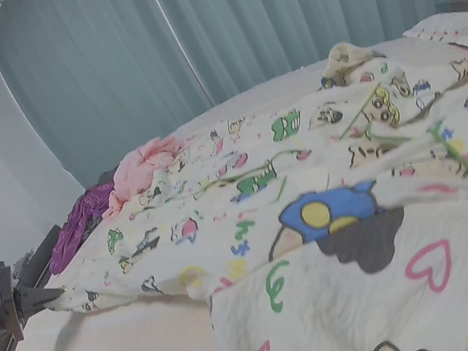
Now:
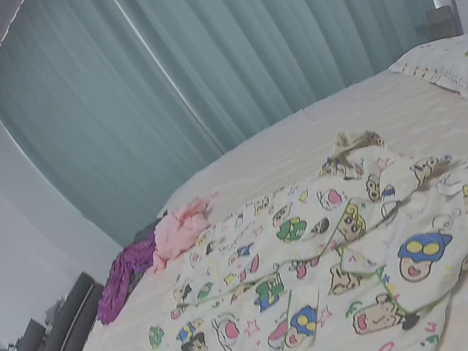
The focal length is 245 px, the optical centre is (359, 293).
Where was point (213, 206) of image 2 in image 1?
[186, 147]
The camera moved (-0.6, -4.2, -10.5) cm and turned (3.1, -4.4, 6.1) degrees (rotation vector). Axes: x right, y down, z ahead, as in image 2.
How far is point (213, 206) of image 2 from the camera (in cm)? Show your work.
Same point in image 1: (186, 147)
Lens distortion: too large to triangulate
Estimated depth ≈ 67.7 cm
